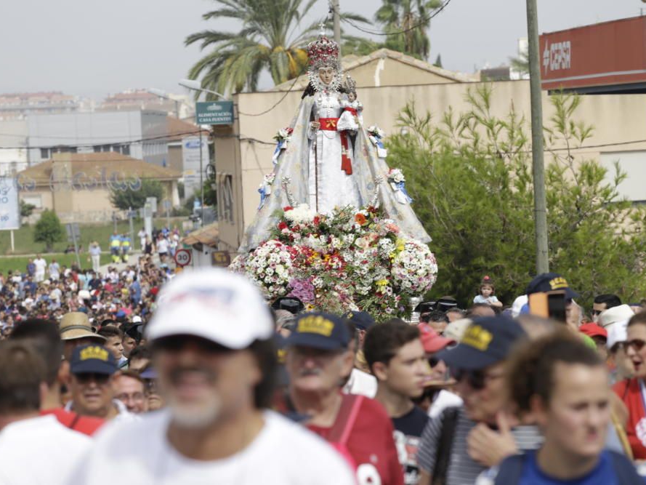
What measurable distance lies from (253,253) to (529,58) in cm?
412

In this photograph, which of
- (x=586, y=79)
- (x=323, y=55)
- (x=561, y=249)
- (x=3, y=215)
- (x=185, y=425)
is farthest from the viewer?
(x=3, y=215)

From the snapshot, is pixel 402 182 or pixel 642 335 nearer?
pixel 642 335

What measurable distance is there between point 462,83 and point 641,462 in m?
27.9

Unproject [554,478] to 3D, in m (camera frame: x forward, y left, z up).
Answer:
(3.58, -0.65, -0.67)

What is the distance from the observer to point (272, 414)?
314 cm

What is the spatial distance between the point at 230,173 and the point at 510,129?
59.4ft

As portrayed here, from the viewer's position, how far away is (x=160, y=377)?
2.91 m

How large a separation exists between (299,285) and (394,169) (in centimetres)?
267

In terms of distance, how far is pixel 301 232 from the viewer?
14439 mm

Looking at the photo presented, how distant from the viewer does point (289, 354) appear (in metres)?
4.98

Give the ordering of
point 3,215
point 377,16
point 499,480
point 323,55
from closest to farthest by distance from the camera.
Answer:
point 499,480, point 323,55, point 377,16, point 3,215

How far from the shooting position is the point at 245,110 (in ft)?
111

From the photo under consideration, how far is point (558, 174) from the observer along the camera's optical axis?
62.8ft

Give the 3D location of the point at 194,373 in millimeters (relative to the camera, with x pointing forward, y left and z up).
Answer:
(2844, 289, -294)

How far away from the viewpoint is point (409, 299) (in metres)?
15.0

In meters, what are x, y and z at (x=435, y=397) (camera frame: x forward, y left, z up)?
(5.95, -0.53, -0.73)

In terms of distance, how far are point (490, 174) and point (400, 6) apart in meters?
31.2

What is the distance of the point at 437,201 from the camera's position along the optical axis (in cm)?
1971

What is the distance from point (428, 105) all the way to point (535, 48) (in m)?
17.7

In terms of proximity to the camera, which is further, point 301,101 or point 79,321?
point 301,101

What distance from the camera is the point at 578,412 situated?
3577 millimetres

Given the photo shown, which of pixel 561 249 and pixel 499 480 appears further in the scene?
pixel 561 249
